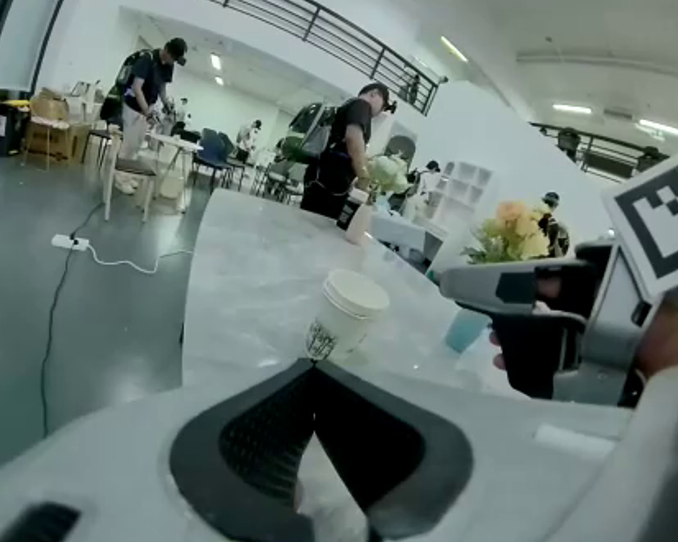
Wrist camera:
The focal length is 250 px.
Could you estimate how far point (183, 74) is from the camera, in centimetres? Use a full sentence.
Point (183, 74) is at a depth of 346.0cm.
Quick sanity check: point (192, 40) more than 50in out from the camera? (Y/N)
Y
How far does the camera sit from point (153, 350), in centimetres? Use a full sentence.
The estimated depth of point (153, 350) from the camera is 88.5cm.
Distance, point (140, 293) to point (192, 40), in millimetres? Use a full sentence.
The vector from point (140, 293) to point (192, 40) has a length of 4572mm.
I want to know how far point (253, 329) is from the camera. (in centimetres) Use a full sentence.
Relative to the camera, point (253, 329) sits at a depth of 28.2cm.
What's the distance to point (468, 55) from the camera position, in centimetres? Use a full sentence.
Along the camera's viewing axis, point (468, 55) is 392.9cm out.
